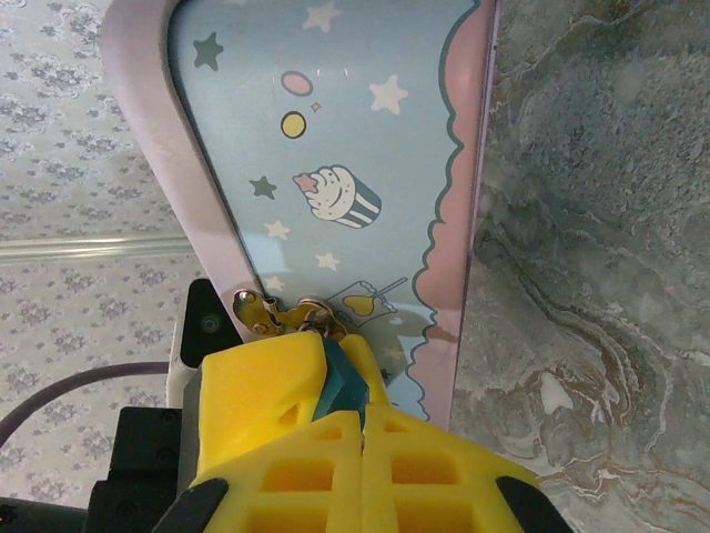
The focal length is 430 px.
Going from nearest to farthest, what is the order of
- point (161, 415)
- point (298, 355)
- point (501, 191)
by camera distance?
1. point (298, 355)
2. point (161, 415)
3. point (501, 191)

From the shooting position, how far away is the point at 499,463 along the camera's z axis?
0.067 metres

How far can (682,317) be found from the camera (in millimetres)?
126

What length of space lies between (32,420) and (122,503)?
2.343 ft

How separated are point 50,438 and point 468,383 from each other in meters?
0.698

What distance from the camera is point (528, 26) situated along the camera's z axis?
189 mm

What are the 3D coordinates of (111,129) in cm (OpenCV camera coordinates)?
(-32.6, -18.0, 56.9)

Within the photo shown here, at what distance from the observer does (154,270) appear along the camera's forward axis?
0.805 m

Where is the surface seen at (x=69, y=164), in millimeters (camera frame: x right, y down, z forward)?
(-416, -146, 620)

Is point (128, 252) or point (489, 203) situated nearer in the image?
point (489, 203)

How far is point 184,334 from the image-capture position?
17.6 centimetres

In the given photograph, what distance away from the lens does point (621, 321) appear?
149 millimetres

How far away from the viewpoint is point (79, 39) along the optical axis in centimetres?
44.9

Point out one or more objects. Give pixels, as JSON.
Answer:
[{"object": "tiny padlock", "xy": [336, 389]}]

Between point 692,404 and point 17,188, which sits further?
point 17,188

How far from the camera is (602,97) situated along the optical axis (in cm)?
15.0

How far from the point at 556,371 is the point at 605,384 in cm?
2.9

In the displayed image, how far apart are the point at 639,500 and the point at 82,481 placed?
75.6cm
